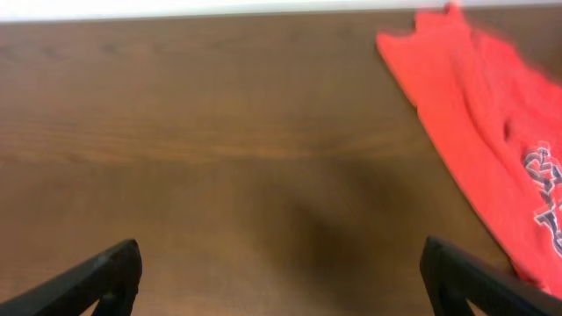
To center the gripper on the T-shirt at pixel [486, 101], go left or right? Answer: right
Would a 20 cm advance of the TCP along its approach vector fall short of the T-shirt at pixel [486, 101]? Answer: yes
